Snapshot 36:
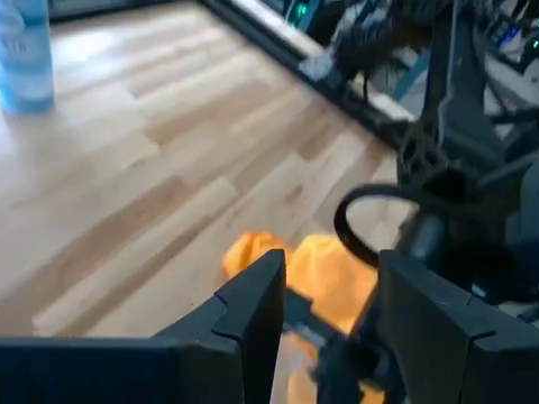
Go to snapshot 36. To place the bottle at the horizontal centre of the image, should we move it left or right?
right
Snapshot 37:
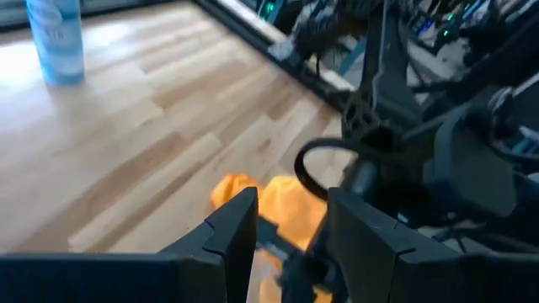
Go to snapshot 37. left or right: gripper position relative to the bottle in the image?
right
